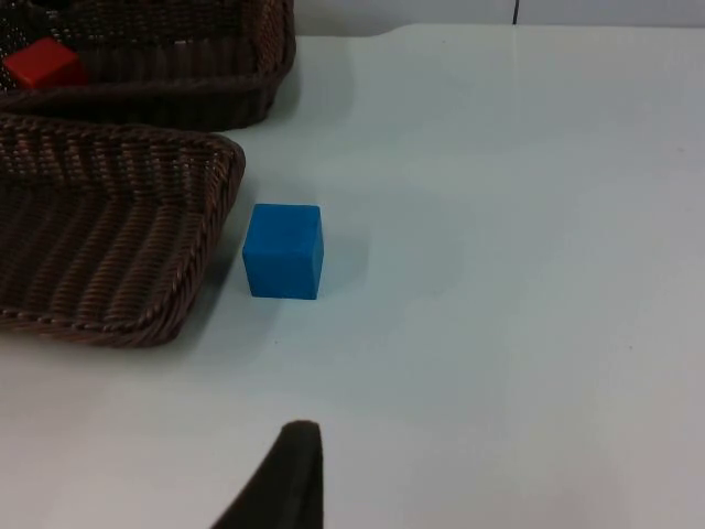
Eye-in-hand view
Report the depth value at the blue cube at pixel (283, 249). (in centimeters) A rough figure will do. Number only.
46
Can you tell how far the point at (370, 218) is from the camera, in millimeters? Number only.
545
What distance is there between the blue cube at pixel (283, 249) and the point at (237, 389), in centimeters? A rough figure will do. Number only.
10
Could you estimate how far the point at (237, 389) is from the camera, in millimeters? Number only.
450
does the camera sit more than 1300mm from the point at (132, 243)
No.
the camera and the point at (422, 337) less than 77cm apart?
Yes.
